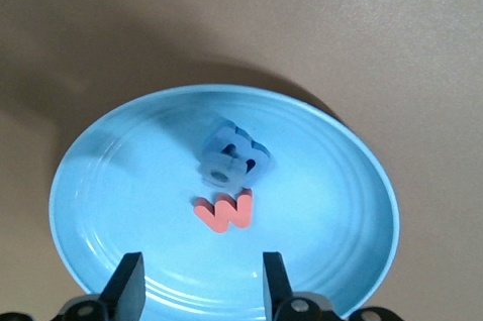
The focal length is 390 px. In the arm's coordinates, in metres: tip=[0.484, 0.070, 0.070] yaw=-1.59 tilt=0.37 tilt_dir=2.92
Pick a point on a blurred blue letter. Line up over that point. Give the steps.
Blurred blue letter: at (232, 154)
Spot straight below the gripper: (217, 179)
Gap right in the picture ≈ 0.009 m
Gap up in the picture ≈ 0.018 m
Picture right, in the arm's axes = (cos(yaw), sin(yaw)) = (cos(-1.59), sin(-1.59)) = (-0.019, -1.000)
Picture up, in the arm's axes = (-sin(yaw), cos(yaw)) = (1.000, -0.019)
Move = gap right · picture right + gap up · picture up = 0.009 · (-0.019, -1.000) + 0.018 · (1.000, -0.019) = (0.018, -0.009) m
New position = tip + move = (0.484, 0.070) + (0.018, -0.009) = (0.502, 0.061) m
Length of the move = √(0.018² + (-0.009)²) = 0.02012 m
Lined up before moving (within 0.02 m)? 0.02012 ≥ 0.02, so no
